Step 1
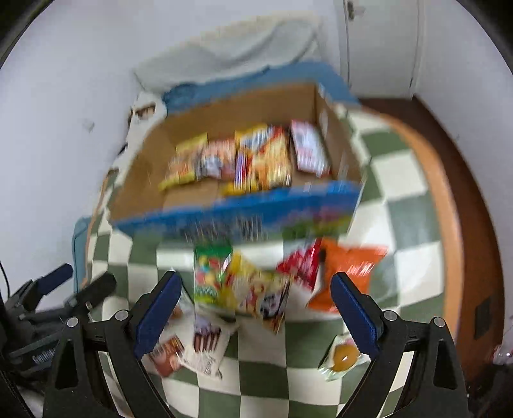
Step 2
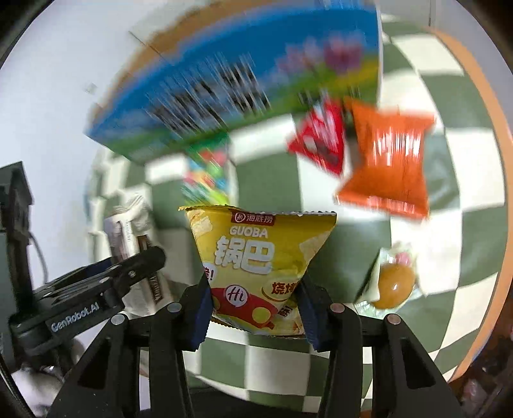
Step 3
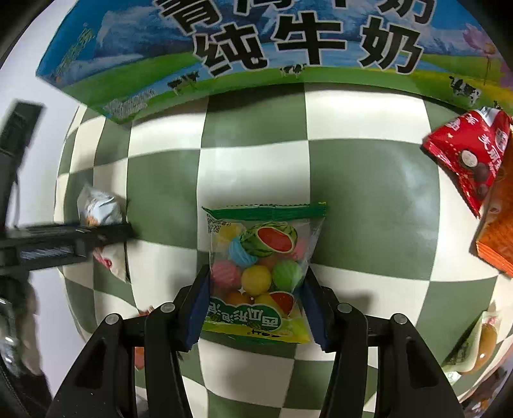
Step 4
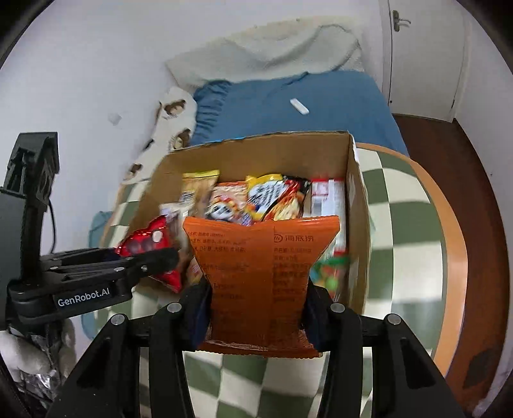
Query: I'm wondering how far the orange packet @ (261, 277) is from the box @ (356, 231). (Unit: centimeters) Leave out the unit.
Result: 18.4
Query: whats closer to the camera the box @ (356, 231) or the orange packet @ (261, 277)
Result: orange packet
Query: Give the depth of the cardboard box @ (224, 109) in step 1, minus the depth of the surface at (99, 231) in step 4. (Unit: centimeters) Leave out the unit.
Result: -49.5
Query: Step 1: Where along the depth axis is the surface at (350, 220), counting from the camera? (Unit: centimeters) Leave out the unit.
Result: 22.6
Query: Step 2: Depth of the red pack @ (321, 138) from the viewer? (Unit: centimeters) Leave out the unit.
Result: 17.4
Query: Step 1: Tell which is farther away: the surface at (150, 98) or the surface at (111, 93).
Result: surface at (150, 98)
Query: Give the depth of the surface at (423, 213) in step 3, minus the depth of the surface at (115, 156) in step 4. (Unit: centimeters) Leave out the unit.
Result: -93.6
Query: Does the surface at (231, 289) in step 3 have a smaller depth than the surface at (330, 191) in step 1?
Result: yep
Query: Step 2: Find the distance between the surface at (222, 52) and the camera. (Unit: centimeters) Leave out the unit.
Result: 10.6
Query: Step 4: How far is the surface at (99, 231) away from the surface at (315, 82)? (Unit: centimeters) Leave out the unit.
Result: 166.8
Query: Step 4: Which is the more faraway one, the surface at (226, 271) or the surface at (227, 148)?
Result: surface at (227, 148)
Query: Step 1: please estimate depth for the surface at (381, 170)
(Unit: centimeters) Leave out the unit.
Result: 27.6
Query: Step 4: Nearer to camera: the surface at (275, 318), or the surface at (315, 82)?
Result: surface at (275, 318)
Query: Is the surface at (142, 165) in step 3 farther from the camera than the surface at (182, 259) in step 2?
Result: nope
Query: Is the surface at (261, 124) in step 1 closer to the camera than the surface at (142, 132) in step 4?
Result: yep
